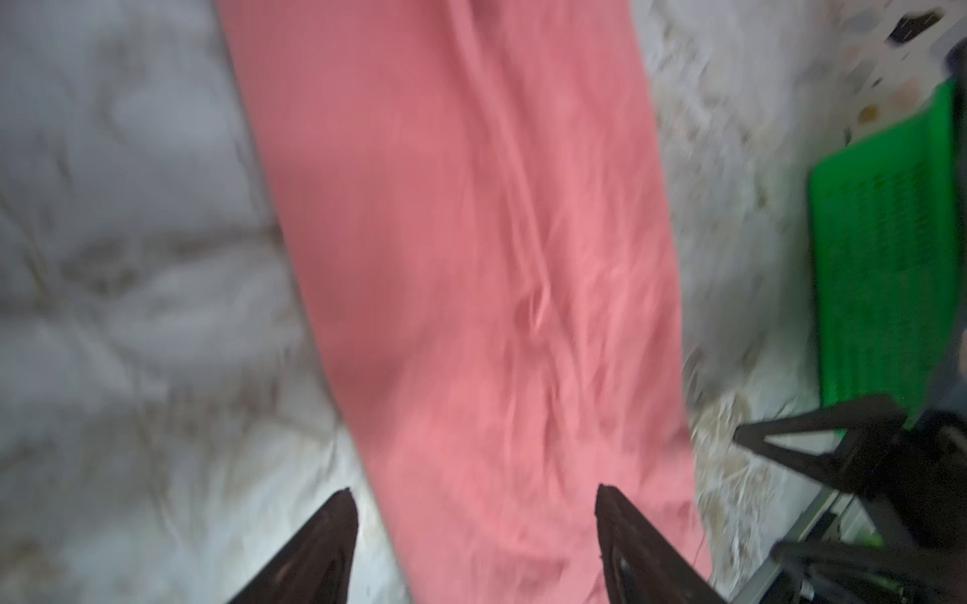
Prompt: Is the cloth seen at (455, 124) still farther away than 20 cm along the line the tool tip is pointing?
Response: No.

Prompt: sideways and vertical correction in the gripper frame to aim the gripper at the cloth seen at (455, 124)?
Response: Left 0.8 cm, up 9.2 cm.

